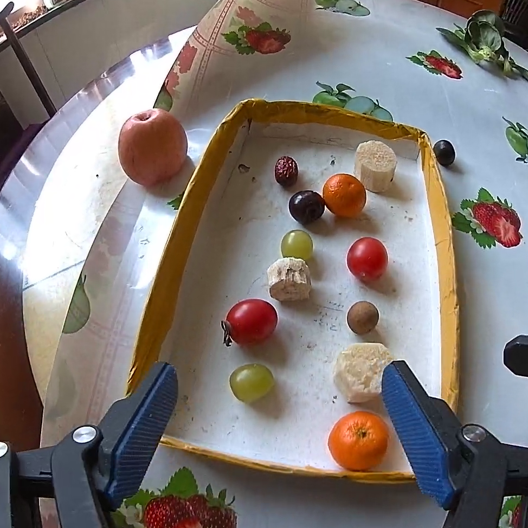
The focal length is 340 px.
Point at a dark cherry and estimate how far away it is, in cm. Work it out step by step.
Position in the image: (306, 204)
Edge pixels: (290, 214), (322, 198)
Apparent span = √((322 - 290)² + (214 - 198)²) = 36 px
Real span ≈ 2.8 cm
Distance = focal length · real span / apparent span = 340 · 2.8 / 36 = 26.4 cm
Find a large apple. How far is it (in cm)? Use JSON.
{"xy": [152, 140], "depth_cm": 26.2}
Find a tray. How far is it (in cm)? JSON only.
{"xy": [233, 219], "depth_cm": 27.4}
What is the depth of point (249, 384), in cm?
19.0
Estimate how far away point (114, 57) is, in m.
0.998
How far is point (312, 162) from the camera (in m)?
0.304
